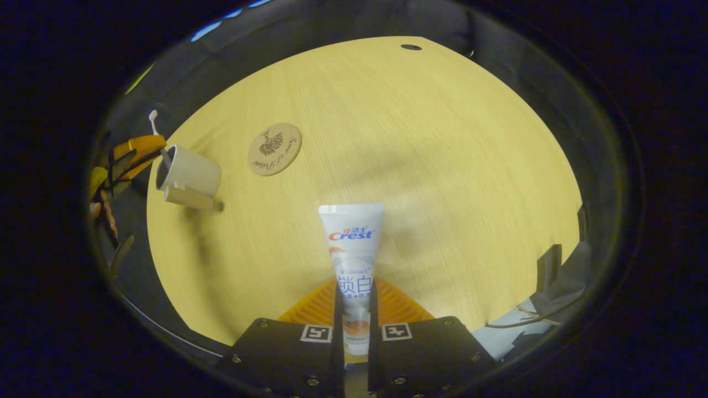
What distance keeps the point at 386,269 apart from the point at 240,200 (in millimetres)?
225

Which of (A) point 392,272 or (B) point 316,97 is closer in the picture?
(A) point 392,272

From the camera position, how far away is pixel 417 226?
0.18 meters

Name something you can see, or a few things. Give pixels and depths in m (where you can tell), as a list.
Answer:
- worktop (442, 166): 0.188 m
- soft tube (352, 260): 0.117 m
- coaster (275, 148): 0.227 m
- cup (188, 174)

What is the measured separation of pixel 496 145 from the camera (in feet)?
0.59

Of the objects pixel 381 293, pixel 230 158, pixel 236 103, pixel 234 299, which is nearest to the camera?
pixel 381 293

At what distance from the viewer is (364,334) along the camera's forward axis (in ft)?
0.37

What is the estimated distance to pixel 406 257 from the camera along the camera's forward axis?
0.18 meters

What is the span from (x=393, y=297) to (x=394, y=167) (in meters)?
0.15

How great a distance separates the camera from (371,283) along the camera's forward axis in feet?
0.40

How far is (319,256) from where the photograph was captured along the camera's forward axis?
19.2 centimetres

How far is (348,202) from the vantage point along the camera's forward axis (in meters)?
0.20

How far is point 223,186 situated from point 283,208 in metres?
0.14

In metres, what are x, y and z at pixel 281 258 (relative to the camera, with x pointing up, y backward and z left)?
(-0.079, -0.198, 0.091)

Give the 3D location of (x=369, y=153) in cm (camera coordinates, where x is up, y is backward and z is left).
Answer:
(6.9, -20.6, -1.7)

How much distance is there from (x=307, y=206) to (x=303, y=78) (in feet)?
0.99

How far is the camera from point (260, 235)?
8.22 inches
